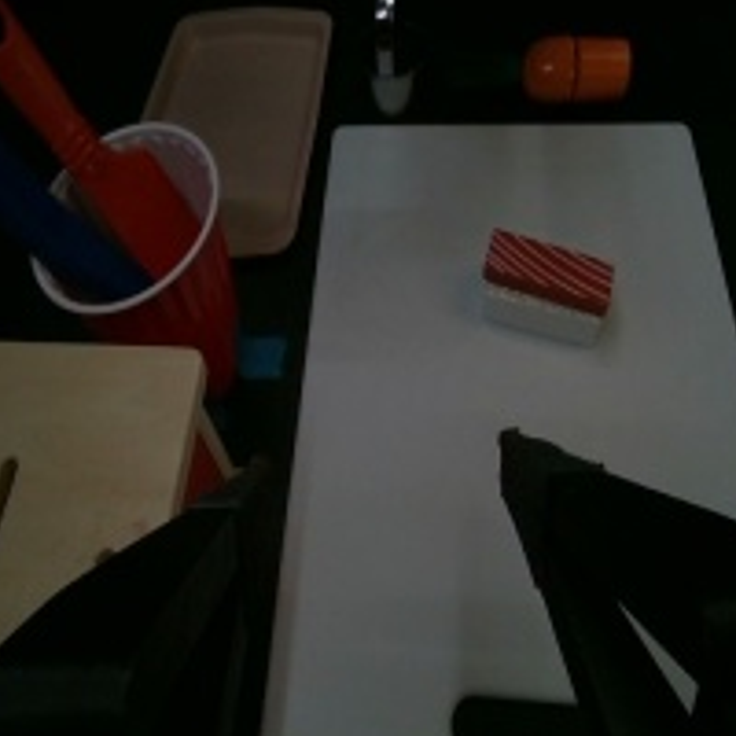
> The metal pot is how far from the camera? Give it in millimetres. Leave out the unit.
Not found.
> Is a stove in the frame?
Nope.
> Where in the image do you see the sushi, and how far from the camera (in millimetres)?
(550, 285), 314 mm
> What's the depth to the surface at (307, 182)? Give it in millimetres. Leave out the unit.
405
> Determine whether the cup is positioned farther from the camera than the surface at (237, 252).
Nope.
